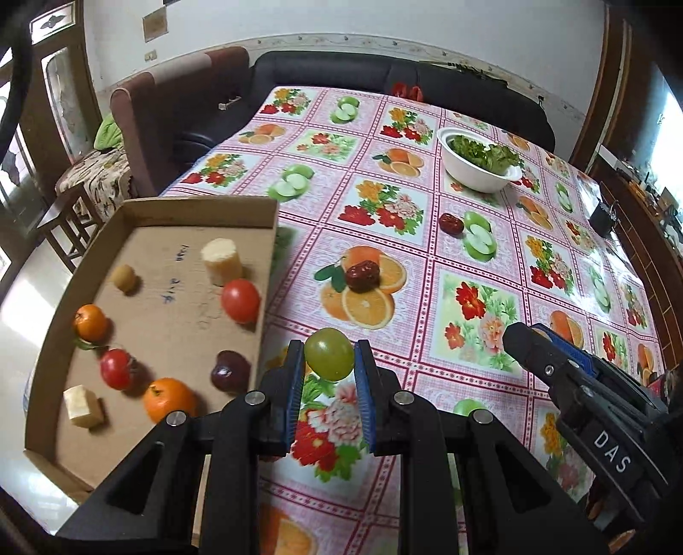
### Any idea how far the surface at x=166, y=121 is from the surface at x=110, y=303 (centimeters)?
125.4 cm.

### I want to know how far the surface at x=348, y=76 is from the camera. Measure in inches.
43.7 in.

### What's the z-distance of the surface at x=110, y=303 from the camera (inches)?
7.7 in.

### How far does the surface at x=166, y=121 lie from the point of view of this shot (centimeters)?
94.7 cm.

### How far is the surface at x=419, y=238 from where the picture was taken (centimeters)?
27.7 cm.

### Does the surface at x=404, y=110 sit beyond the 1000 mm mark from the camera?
No.

